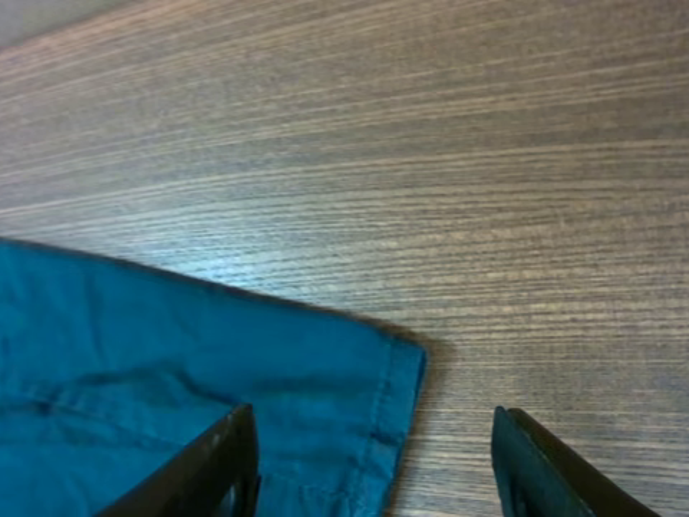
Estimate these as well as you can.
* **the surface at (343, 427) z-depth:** 17.1 centimeters.
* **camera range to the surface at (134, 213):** 22.7 centimeters.
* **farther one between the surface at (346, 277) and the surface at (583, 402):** The surface at (346, 277).
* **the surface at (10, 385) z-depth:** 24.2 centimeters.
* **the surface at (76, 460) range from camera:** 21.8 centimeters.
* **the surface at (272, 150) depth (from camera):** 20.1 centimeters.
